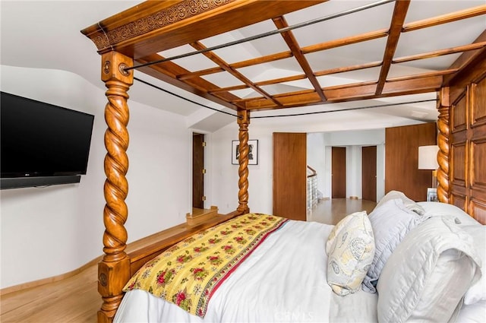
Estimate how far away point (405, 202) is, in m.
1.695
